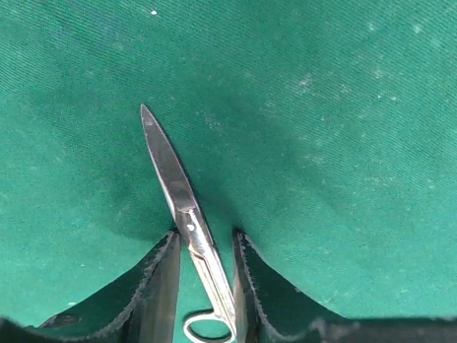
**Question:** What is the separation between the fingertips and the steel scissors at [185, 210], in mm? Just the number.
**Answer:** 19

